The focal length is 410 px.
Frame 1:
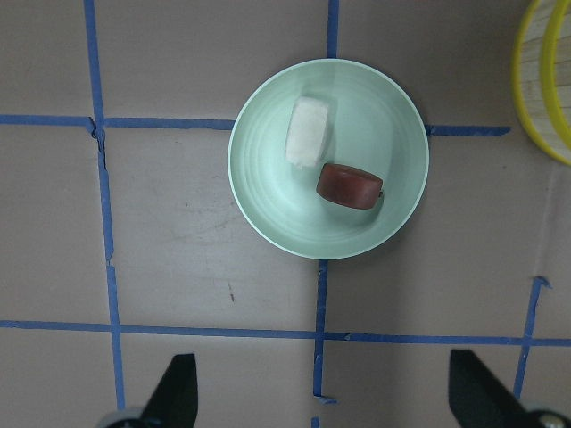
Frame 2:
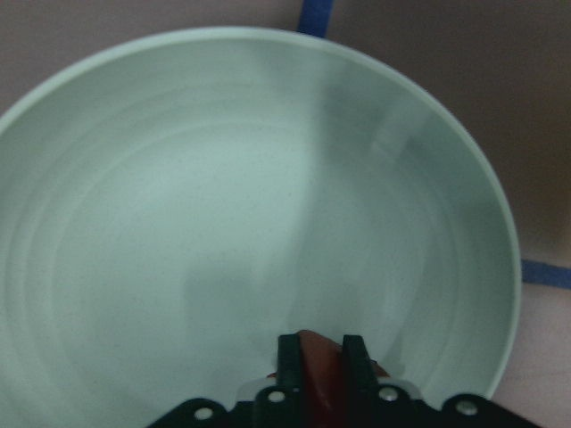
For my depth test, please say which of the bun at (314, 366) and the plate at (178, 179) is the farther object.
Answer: The plate is the farther one.
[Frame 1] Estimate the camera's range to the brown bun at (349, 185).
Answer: The depth is 40.3 centimeters.
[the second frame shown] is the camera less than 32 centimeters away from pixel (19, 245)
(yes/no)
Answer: Yes.
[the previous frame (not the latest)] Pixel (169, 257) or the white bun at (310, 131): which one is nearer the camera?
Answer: The white bun at (310, 131) is in front.
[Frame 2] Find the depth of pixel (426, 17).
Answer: Maybe 15.6 centimeters.
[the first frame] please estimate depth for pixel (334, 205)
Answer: Roughly 44.4 centimeters.
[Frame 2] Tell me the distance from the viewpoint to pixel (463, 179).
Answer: That's 15.6 centimeters.
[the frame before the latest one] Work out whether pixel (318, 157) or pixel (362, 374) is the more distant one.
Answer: It would be pixel (362, 374).
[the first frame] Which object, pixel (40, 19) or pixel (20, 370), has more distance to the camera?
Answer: I'd go with pixel (20, 370).
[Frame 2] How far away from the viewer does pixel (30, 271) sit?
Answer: Somewhere near 15.3 centimeters.
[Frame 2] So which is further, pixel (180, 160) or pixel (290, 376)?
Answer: Pixel (180, 160) is more distant.
